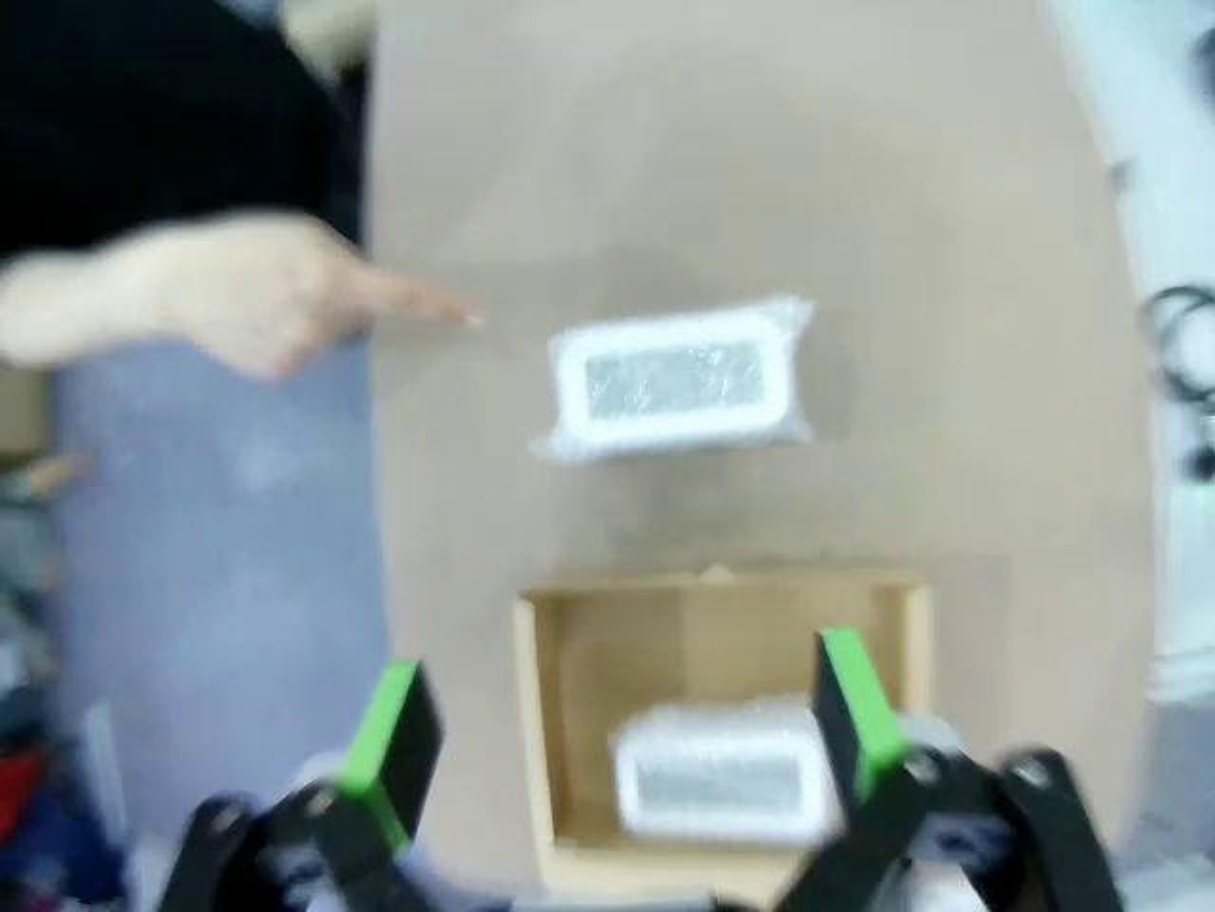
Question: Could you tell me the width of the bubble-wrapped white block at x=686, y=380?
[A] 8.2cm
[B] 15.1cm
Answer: [A] 8.2cm

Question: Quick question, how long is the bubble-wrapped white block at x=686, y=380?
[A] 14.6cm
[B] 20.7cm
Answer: [A] 14.6cm

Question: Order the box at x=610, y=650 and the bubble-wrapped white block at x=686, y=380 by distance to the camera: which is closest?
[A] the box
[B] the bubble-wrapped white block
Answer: [B] the bubble-wrapped white block

